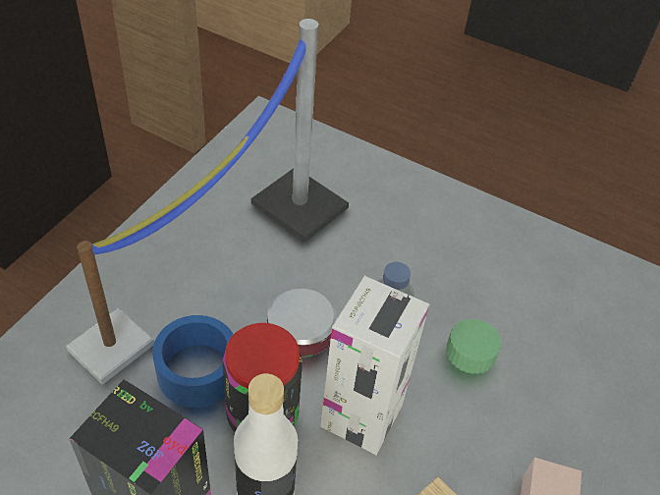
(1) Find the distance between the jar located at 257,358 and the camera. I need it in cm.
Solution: The camera is separated from the jar located at 257,358 by 79.6 centimetres.
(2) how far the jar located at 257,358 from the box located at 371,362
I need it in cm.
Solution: The actual distance between the jar located at 257,358 and the box located at 371,362 is close to 12.3 centimetres.
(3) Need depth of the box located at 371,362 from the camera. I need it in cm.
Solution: The camera is separated from the box located at 371,362 by 75.1 centimetres.
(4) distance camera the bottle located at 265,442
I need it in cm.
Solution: The camera sees the bottle located at 265,442 at a depth of 69.0 centimetres.
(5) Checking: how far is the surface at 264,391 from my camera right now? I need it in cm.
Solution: From the viewpoint of this photo, the surface at 264,391 is 65.4 centimetres away.
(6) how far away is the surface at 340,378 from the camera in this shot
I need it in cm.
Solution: In camera coordinates, the surface at 340,378 has a depth of 79.8 centimetres.
